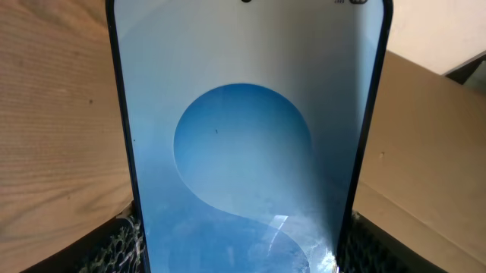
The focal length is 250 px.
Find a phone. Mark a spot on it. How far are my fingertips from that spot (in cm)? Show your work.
Where the fingertips would meet: pixel (242, 223), depth ~ 9.5 cm
Phone: pixel (247, 74), depth ~ 7.4 cm
Forward = object depth - fingertip depth = 7.4 - 9.5 = -2.1 cm
Right of the fingertips ~ 0.2 cm
Down from the fingertips ~ -5.2 cm
Total distance = sqrt(forward**2 + right**2 + down**2) = sqrt((-2.1)**2 + 0.2**2 + (-5.2)**2) = 5.6 cm
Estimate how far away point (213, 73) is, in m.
0.074
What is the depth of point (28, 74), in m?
0.185
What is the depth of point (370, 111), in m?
0.077
